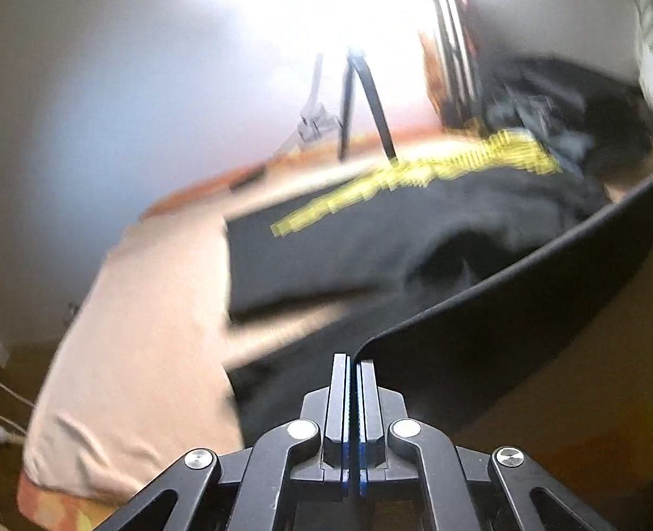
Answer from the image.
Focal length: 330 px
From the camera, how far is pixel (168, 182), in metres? 0.643 m
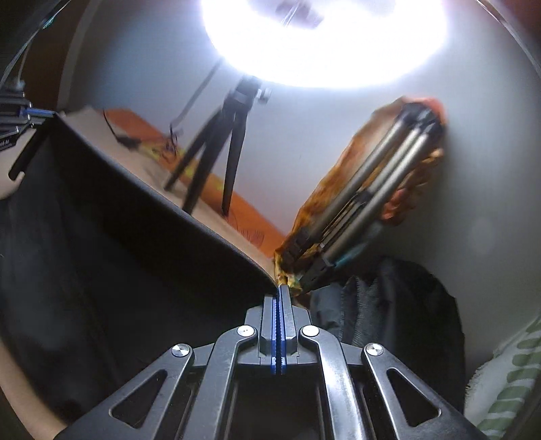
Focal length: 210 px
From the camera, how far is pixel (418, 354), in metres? 0.132 m
